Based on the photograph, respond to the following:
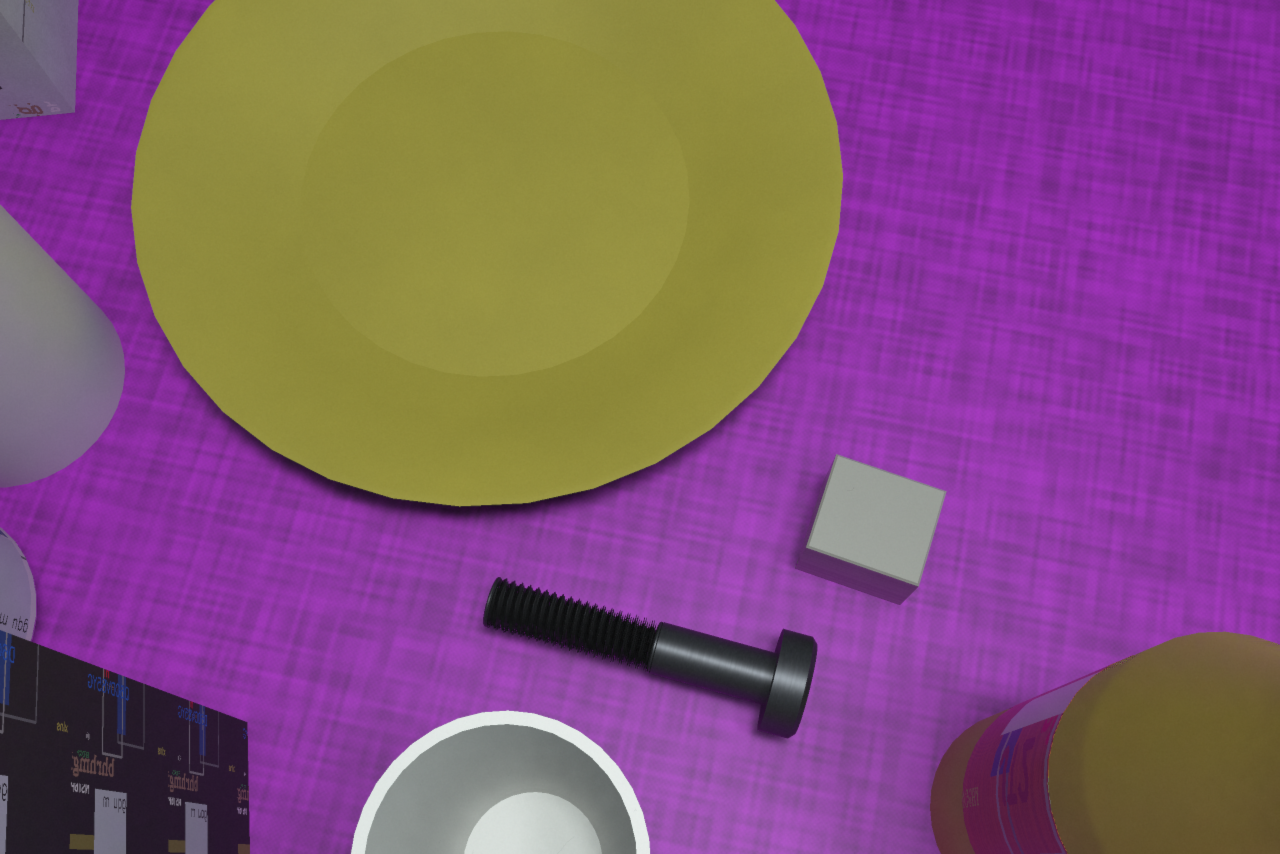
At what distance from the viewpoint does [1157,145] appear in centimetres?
45.2

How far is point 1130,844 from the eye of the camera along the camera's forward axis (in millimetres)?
237

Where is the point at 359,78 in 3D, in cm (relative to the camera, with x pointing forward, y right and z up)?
(45.5, -10.0, 12.4)

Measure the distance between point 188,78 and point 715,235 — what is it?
7.36 inches

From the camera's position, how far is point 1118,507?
409 millimetres

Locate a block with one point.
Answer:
(871, 530)

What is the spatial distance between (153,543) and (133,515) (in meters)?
0.012

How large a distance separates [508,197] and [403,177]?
37mm

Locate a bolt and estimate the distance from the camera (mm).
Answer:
(667, 650), 370 mm

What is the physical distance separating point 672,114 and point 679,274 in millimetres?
62

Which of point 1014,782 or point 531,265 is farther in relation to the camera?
point 531,265

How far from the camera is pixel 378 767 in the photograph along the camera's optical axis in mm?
382

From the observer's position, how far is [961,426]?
41.7cm

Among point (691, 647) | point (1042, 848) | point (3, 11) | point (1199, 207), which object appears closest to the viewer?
point (1042, 848)

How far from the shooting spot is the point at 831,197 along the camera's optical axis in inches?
16.43

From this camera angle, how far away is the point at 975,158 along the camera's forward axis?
1.476 feet

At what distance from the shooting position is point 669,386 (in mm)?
405

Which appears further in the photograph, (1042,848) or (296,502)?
(296,502)

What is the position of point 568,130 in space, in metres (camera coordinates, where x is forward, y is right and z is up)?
(0.449, -0.025, 0.104)
